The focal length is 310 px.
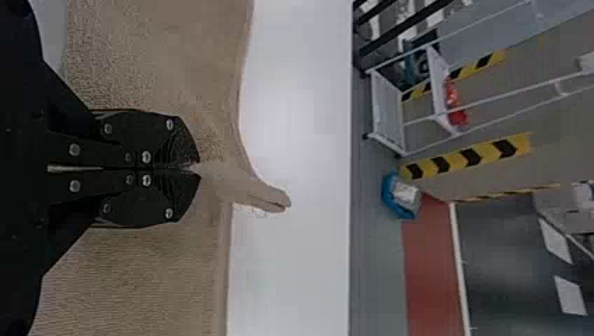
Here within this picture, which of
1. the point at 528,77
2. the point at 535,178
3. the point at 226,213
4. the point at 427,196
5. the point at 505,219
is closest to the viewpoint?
the point at 226,213

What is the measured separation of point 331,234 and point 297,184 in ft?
0.283

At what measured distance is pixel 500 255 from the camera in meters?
3.369

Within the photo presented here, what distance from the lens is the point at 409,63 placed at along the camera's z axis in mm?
2466

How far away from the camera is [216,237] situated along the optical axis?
289mm

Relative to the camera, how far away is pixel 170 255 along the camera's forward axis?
0.862ft

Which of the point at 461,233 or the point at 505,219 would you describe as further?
the point at 505,219

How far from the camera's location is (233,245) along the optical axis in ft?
1.034

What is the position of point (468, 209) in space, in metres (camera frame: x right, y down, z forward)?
(1.679, 0.429, 3.040)

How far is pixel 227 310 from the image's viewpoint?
0.293m

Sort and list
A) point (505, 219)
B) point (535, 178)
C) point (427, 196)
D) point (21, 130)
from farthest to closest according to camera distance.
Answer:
point (505, 219), point (427, 196), point (535, 178), point (21, 130)

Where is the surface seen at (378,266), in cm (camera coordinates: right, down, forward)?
(45.9, 59.3, 179.8)

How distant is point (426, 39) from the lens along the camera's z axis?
2.469 meters

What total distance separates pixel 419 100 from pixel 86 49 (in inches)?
92.63

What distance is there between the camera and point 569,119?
1.577 meters

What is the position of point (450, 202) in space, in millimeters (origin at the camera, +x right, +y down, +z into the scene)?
(1318, 316, 2683)

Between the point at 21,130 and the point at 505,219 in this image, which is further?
the point at 505,219

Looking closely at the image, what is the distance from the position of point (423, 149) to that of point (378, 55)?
88.1 cm

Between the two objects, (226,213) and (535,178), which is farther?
(535,178)

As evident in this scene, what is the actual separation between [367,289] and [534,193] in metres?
5.287

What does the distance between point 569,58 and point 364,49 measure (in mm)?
1173

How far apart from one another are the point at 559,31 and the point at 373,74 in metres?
1.067

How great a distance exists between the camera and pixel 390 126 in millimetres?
2152
